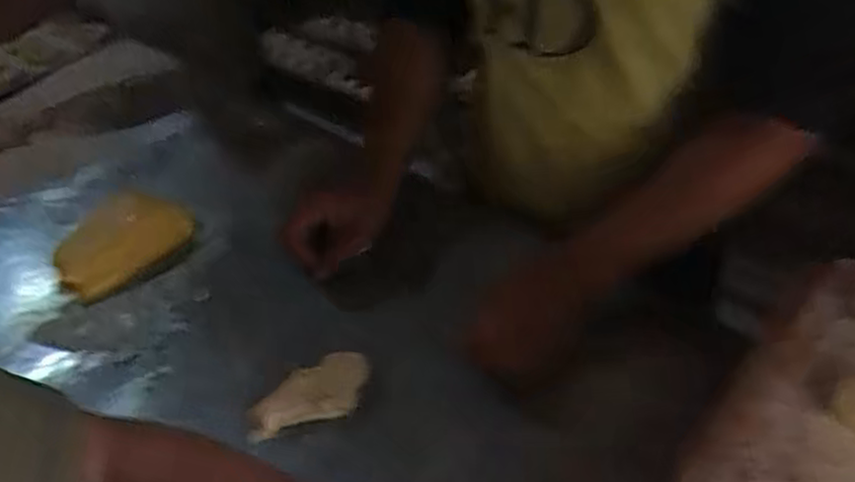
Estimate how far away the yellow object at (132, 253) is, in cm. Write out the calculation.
Endpoints: (61, 286), (175, 202)
Actual span ~ 16.6 cm
Span in pixels = sqrt((175 - 61)**2 + (286 - 202)**2) = 142 px
Focal length ~ 730 px
Depth = focal length * actual span / span in pixels = 730 * 16.6 / 142 = 85.3 cm
